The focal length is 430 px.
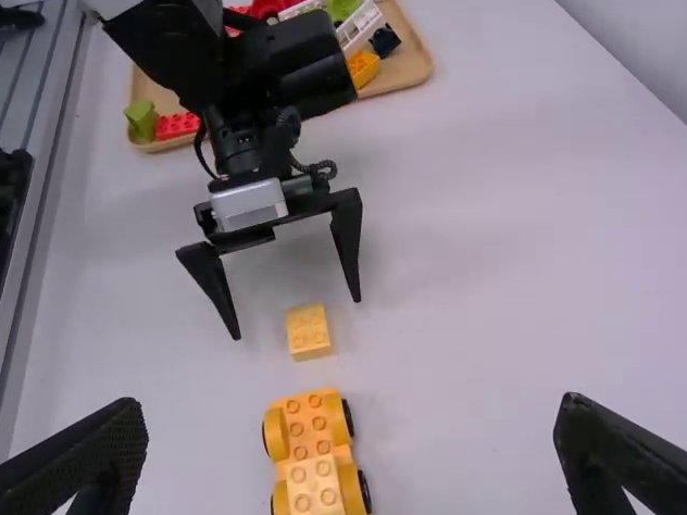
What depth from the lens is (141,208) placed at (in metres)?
0.455

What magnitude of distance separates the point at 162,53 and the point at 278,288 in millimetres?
202

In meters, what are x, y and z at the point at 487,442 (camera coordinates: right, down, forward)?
(0.100, 0.129, 0.292)

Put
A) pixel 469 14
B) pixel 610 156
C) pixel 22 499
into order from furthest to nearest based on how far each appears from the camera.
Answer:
pixel 469 14 → pixel 610 156 → pixel 22 499

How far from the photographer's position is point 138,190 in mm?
470

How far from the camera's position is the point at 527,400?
0.303 metres

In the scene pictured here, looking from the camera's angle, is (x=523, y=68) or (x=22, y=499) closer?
(x=22, y=499)

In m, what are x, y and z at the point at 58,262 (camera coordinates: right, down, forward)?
(-0.289, 0.005, 0.429)

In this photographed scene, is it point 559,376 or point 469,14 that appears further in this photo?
point 469,14

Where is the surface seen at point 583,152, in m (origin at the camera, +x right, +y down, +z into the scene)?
(0.239, -0.105, 0.423)

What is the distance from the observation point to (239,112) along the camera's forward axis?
28.4cm

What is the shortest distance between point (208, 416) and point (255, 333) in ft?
0.244

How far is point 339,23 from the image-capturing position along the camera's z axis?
547 mm

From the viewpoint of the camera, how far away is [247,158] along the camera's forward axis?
26.5 cm

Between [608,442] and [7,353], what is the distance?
1.464 feet

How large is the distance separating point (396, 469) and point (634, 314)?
0.721 ft

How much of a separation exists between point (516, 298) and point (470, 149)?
175 millimetres

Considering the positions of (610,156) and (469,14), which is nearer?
(610,156)

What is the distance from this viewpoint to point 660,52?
1.530 ft

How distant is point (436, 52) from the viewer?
1.771ft

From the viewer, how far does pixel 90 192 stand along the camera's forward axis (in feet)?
1.566

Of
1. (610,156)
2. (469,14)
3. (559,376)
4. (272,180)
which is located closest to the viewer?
(272,180)

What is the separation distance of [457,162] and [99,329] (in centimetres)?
37.6
